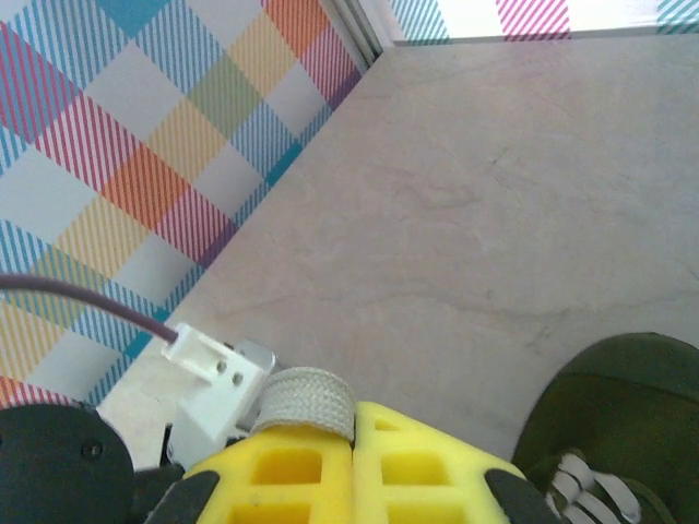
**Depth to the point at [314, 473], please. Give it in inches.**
2.8 inches

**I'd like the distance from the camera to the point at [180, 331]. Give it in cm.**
22.9 centimetres

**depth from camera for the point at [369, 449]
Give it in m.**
0.070 metres

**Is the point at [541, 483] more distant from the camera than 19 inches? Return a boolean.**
False

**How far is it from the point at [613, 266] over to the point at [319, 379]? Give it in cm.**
33.4 centimetres

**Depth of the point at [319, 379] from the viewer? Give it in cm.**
7.9 centimetres

